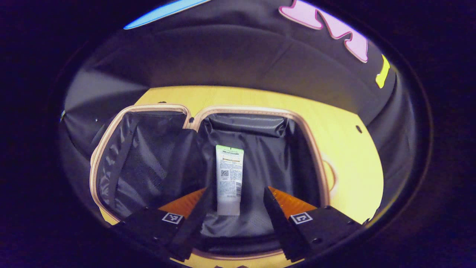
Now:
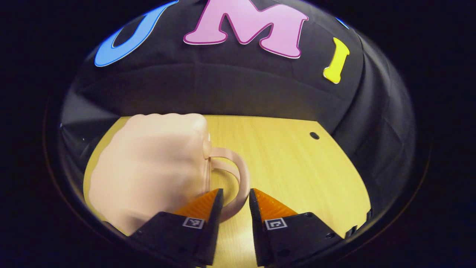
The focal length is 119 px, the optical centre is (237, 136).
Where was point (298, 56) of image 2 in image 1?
moved
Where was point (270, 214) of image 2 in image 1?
on the gripper
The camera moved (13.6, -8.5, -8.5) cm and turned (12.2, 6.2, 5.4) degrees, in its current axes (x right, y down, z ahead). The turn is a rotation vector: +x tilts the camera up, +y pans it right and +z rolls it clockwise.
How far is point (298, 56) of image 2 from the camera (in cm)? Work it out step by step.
Match in image 1: it moved, so can't triangulate
Estimated depth ~ 23.2 cm
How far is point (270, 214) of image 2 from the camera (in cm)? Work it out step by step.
Match in image 1: it moves with the camera, so can't triangulate
Estimated depth ~ 6.6 cm
